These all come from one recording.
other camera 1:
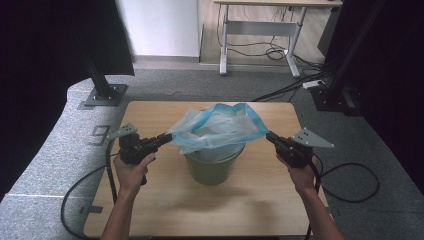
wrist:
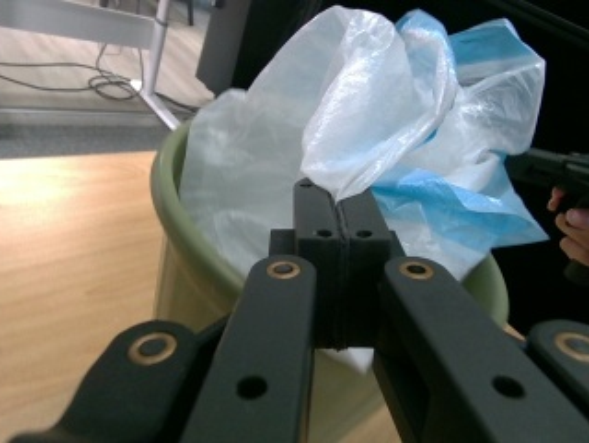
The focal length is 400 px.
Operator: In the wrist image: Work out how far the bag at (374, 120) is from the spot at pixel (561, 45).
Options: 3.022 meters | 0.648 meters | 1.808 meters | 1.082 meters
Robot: 1.082 meters
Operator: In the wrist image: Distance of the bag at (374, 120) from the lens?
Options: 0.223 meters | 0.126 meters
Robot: 0.126 meters
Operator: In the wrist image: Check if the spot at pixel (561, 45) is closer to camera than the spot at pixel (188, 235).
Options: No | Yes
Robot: No
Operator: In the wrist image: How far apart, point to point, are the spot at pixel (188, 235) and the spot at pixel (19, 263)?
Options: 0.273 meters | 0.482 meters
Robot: 0.273 meters
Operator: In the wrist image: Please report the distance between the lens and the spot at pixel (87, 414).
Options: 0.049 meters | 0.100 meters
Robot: 0.049 meters
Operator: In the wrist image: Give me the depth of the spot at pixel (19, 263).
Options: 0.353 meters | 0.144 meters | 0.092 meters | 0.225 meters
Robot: 0.353 meters
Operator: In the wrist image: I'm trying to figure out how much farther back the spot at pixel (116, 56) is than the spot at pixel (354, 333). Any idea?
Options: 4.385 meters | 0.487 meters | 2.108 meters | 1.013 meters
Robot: 2.108 meters
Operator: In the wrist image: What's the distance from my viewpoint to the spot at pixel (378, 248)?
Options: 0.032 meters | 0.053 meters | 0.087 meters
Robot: 0.087 meters
